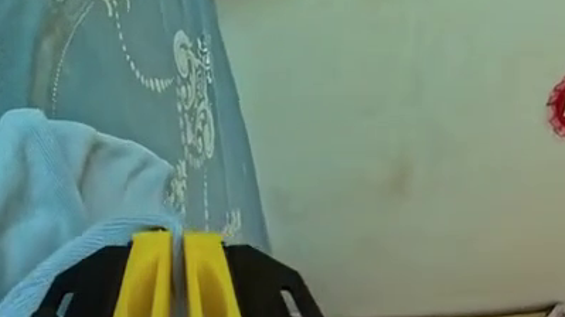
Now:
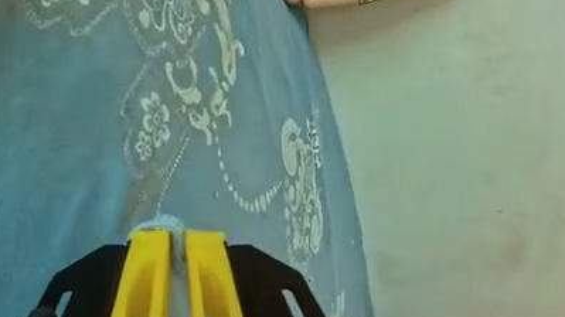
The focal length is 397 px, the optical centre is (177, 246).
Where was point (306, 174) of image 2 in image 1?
[197, 83]
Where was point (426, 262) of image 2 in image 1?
[316, 193]
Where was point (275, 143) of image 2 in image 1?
[168, 44]
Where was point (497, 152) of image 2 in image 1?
[377, 83]
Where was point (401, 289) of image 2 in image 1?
[294, 222]
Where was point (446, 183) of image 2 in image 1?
[330, 113]
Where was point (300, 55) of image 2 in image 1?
out of view
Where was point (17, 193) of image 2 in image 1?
out of view
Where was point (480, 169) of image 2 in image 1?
[362, 99]
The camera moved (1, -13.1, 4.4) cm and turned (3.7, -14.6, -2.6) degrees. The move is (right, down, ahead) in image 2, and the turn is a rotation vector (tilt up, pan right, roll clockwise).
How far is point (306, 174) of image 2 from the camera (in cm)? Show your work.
Same point in image 1: (197, 83)
Lens distortion: too large to triangulate
Depth by eye ~ 65.1 cm
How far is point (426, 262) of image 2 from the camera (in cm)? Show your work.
Same point in image 1: (316, 193)
Lens distortion: too large to triangulate
Depth by eye ~ 119.4 cm
